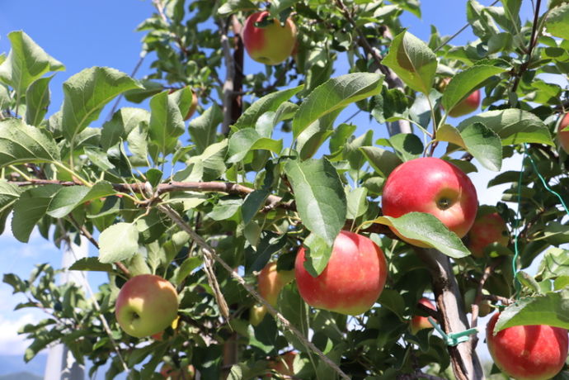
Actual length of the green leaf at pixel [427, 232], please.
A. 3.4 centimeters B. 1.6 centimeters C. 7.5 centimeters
C
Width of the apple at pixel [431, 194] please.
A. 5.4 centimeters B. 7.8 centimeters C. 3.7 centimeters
B
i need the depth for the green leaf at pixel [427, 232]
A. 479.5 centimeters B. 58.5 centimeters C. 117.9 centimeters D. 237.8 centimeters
B
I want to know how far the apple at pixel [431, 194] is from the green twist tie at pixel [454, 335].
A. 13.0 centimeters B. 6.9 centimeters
A
